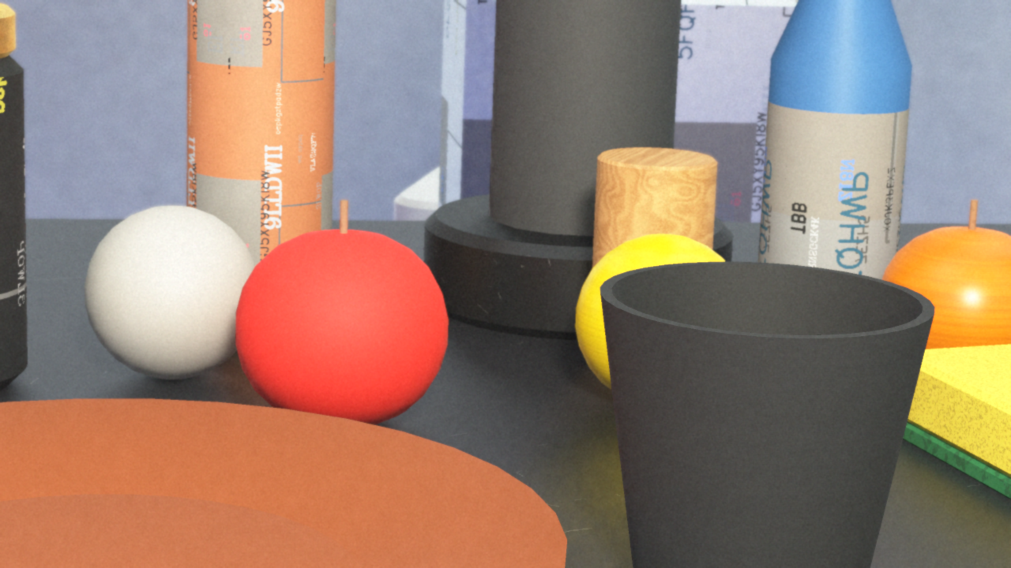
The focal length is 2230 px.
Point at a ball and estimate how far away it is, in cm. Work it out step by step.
Position in the image: (167, 291)
Edge pixels: (147, 375), (184, 206)
Size in pixels = √((184 - 147)² + (375 - 206)²) = 173 px
Real size ≈ 5.7 cm
Depth = focal length × real size / size in pixels = 2230 × 5.7 / 173 = 73.5 cm
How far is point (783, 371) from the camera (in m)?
0.517
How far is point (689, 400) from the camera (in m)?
0.527
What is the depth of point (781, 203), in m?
0.793
